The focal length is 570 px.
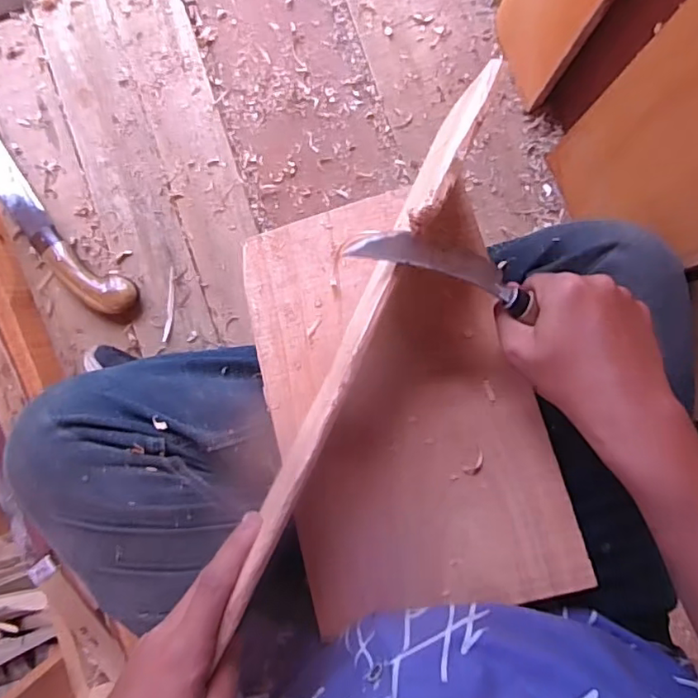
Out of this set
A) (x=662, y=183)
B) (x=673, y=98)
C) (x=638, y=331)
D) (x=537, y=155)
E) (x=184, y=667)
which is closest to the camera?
(x=184, y=667)

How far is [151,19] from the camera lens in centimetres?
66.3

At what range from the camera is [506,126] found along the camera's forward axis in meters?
0.641

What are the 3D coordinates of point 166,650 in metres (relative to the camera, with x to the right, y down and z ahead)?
(-0.101, 0.166, 0.317)

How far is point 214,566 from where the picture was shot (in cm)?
33.2

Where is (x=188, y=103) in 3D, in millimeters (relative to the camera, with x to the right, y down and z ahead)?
(-191, -293, 661)

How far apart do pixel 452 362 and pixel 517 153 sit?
0.319 meters

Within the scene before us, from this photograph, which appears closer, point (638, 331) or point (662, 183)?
point (638, 331)

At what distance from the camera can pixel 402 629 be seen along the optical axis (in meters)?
0.379

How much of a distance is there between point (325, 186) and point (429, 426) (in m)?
0.339

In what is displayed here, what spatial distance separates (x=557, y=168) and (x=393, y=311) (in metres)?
0.307

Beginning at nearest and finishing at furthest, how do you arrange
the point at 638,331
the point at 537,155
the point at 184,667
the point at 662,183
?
the point at 184,667
the point at 638,331
the point at 662,183
the point at 537,155

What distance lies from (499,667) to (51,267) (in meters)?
0.606

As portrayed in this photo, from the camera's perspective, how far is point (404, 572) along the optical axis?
0.435 meters

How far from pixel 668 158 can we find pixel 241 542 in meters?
0.416

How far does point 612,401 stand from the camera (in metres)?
0.338

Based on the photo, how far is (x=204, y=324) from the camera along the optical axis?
2.163 ft

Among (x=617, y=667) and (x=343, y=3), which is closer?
(x=617, y=667)

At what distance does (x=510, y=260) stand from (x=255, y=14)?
44.8 cm

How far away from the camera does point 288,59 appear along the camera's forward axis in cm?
65.8

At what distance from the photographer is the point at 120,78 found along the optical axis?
2.176 ft

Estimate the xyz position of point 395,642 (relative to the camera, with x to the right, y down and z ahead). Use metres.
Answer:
(0.029, 0.187, 0.372)

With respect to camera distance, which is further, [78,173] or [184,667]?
[78,173]
